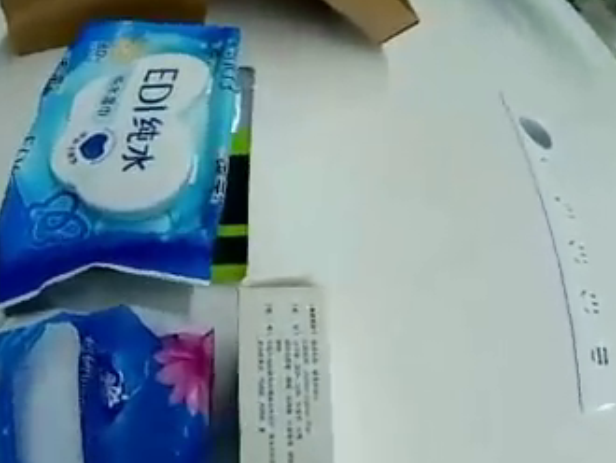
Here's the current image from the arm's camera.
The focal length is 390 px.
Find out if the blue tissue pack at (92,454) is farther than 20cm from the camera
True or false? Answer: False
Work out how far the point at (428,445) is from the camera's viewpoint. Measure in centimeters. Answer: Estimated at 16.8cm.
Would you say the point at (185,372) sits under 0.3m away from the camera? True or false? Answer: True
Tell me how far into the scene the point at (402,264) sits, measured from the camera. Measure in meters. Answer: The point at (402,264) sits about 0.214m away.
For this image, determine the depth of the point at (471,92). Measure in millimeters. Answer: I'd say 327mm.
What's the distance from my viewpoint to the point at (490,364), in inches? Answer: 7.9in, roughly.
